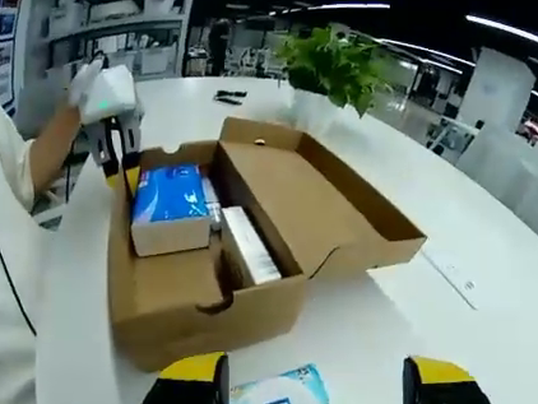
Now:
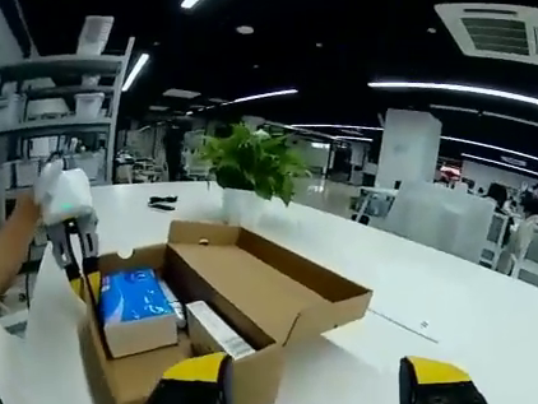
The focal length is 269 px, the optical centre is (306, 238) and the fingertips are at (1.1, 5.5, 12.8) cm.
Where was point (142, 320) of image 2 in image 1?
[173, 221]
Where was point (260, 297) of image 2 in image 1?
[303, 215]
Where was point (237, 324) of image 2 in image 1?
[270, 241]
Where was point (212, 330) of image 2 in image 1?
[242, 244]
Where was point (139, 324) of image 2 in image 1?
[170, 225]
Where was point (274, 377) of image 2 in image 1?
[294, 308]
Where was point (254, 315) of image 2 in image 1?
[288, 238]
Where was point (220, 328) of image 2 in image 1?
[251, 242]
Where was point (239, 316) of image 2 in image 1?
[273, 233]
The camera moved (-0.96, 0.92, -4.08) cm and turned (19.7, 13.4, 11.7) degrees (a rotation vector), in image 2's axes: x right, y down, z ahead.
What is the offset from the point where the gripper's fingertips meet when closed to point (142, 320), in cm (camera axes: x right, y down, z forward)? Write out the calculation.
Match in image 1: (173, 221)
Lens distortion: too large to triangulate
Estimated depth ~ 26.7 cm
Right of the camera ~ -19.7 cm
Down from the camera ~ 9.8 cm
From the fingertips = (right, down, depth) - fingertips = (-19.7, 9.8, 26.7) - (1.1, 5.5, 12.8) = (-20.8, 4.3, 13.9) cm
Between the fingers? no
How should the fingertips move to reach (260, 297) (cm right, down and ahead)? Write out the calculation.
Match in image 1: (303, 215)
Lens distortion: too large to triangulate
Estimated depth ~ 31.6 cm
Right of the camera ~ -5.6 cm
Down from the camera ~ 7.1 cm
From the fingertips = (right, down, depth) - fingertips = (-5.6, 7.1, 31.6) - (1.1, 5.5, 12.8) = (-6.7, 1.6, 18.8) cm
Between the fingers? no
